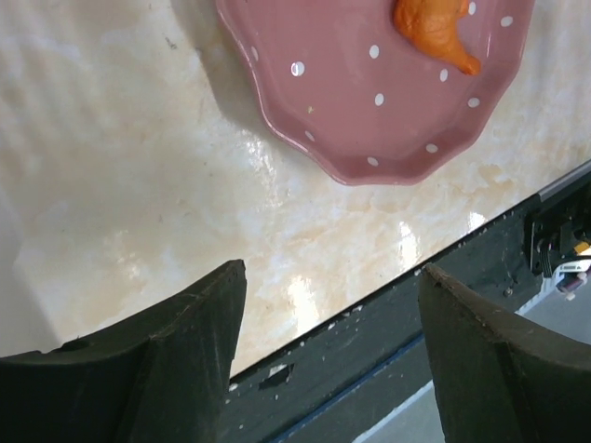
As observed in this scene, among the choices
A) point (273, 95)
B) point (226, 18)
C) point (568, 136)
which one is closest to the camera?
point (226, 18)

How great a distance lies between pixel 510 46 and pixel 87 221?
252mm

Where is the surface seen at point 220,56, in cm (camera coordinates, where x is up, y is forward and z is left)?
(7.3, 17.9, 3.3)

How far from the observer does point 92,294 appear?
18.6 cm

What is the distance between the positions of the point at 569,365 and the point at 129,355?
0.07 metres

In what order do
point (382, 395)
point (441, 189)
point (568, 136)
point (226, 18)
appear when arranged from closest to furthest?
1. point (226, 18)
2. point (441, 189)
3. point (382, 395)
4. point (568, 136)

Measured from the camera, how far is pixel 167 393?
0.08 m

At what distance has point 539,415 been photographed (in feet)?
0.20

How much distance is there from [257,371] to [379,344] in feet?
0.32

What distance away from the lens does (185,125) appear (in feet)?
0.60

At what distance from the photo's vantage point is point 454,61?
0.22 m

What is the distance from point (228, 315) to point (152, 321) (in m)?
0.04

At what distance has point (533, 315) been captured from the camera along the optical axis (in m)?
0.40

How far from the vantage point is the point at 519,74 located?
0.28 m

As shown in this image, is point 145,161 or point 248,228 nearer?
point 145,161

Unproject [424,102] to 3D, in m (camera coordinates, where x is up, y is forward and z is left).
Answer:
(0.070, 0.231, -0.077)

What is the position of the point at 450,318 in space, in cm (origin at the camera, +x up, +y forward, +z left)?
(-2.6, 10.5, -4.2)

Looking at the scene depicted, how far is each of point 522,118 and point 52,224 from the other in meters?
0.31

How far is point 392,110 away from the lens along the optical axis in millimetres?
222

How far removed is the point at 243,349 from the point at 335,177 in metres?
0.12

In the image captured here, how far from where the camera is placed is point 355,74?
8.12 inches

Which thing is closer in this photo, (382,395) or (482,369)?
(482,369)

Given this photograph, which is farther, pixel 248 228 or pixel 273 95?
pixel 248 228
